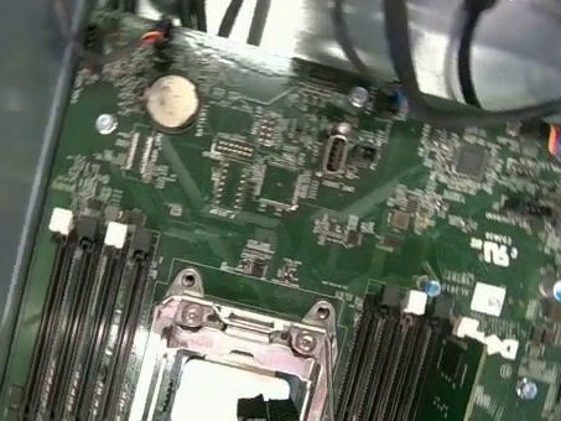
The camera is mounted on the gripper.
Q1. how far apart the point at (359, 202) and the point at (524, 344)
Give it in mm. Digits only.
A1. 94

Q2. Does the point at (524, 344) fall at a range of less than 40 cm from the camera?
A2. Yes.

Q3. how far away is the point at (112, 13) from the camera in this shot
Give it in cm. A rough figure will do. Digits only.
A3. 19

